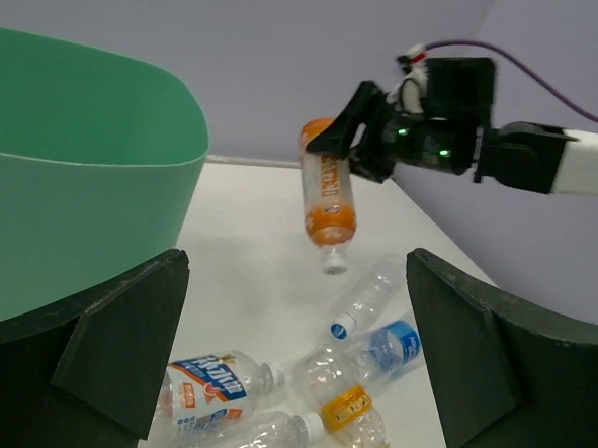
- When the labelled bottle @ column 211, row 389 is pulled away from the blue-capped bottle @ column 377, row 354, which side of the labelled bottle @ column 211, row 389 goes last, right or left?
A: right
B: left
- A: right
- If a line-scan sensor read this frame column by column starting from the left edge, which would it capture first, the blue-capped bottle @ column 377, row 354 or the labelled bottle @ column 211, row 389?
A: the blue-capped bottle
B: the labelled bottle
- B: the labelled bottle
